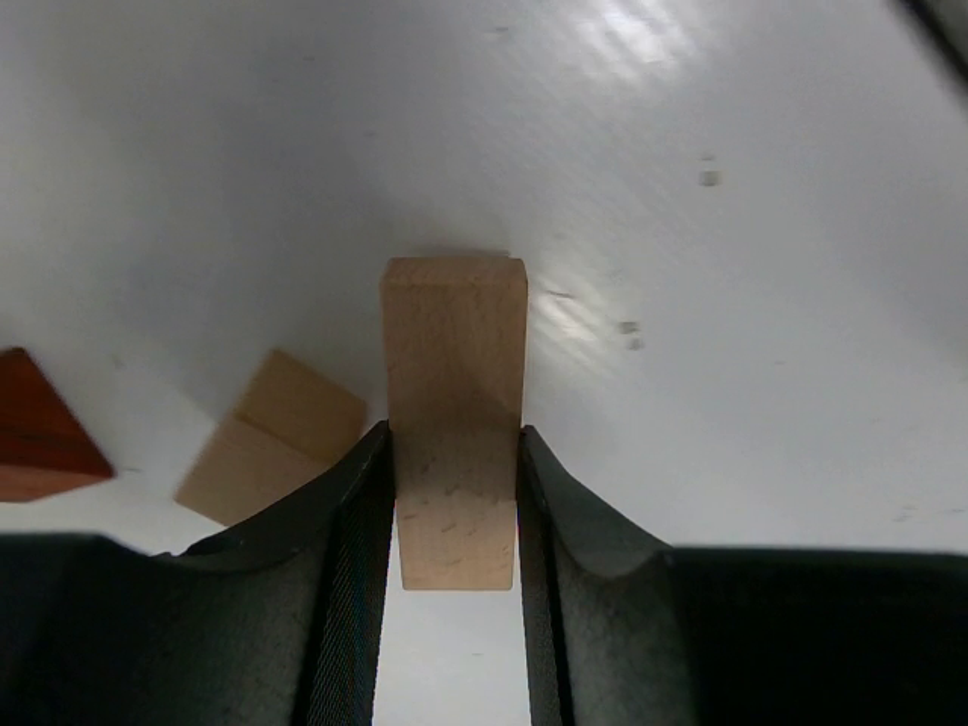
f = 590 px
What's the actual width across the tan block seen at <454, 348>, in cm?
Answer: About 3.0 cm
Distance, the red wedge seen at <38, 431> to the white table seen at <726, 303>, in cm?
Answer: About 17.0 cm
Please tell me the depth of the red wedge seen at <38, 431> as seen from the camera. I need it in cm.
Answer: About 14.1 cm
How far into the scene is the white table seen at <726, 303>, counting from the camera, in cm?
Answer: About 14.5 cm
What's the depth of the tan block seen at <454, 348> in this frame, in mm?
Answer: About 127 mm
